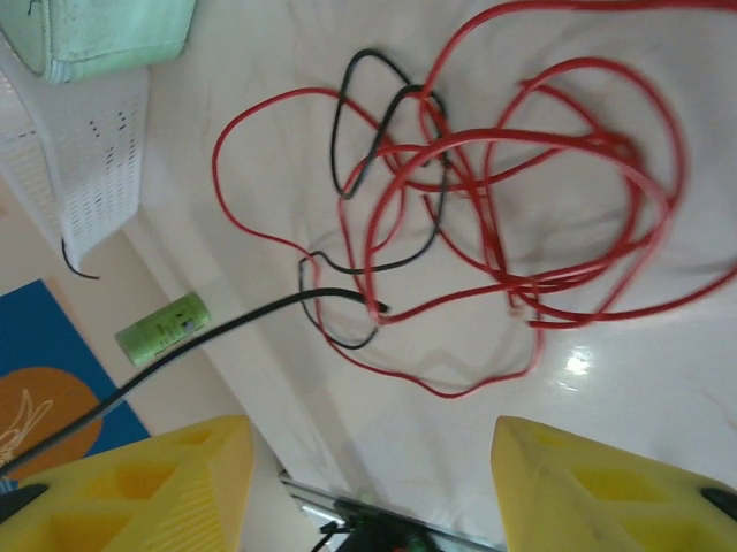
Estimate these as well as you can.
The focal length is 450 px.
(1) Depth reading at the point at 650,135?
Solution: 150 millimetres
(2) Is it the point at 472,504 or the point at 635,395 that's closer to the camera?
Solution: The point at 635,395
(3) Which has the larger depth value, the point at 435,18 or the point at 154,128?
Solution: The point at 154,128
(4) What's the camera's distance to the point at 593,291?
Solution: 193 millimetres
